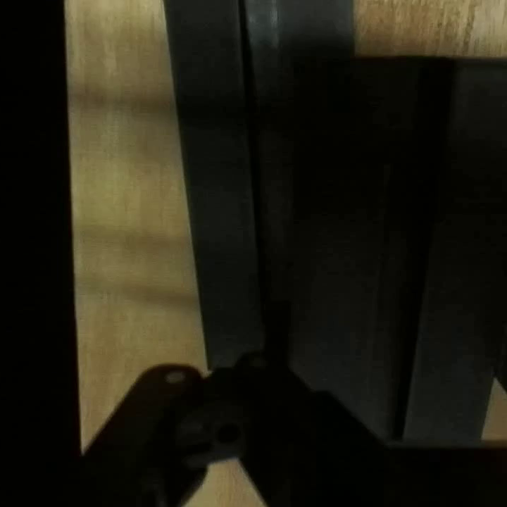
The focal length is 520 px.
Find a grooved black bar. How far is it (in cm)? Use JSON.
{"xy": [201, 20], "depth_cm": 17.3}
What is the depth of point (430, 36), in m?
0.183
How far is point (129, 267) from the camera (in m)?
0.220
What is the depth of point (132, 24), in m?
0.189
